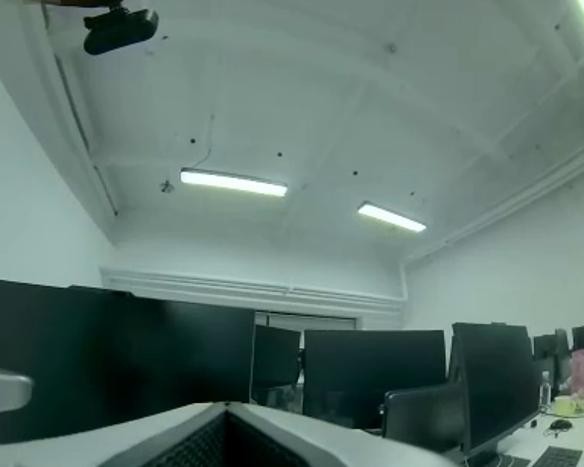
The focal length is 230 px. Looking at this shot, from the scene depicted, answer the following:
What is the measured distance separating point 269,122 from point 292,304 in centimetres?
268.6

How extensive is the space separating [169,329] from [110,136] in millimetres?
3236

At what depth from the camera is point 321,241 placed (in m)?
4.482

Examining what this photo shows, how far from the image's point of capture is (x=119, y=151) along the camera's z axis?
98.34 inches

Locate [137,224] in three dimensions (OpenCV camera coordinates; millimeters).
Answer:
(-2541, -265, 3349)

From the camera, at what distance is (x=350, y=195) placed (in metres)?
3.802

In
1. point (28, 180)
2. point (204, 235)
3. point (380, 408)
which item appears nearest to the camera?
point (380, 408)

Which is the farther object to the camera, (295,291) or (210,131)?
(295,291)

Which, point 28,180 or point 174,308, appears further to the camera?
point 28,180

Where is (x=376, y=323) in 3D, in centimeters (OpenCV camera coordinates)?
(167.1, 161.9, 423.4)

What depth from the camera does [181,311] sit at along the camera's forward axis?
1.026 feet

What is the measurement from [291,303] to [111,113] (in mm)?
3694

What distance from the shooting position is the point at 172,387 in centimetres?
24.9

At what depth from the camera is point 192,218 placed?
375.7 cm

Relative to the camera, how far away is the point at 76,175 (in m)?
2.067

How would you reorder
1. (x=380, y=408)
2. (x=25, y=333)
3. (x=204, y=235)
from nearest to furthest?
1. (x=25, y=333)
2. (x=380, y=408)
3. (x=204, y=235)

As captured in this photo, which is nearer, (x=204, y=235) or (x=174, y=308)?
(x=174, y=308)

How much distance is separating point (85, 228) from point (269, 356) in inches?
106.38

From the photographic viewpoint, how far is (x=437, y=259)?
422.3cm

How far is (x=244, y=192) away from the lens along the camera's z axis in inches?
139.49

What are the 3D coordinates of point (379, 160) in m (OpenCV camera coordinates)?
(1.199, -1.005, 3.260)

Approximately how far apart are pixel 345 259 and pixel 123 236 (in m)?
4.012

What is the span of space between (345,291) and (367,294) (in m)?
0.452
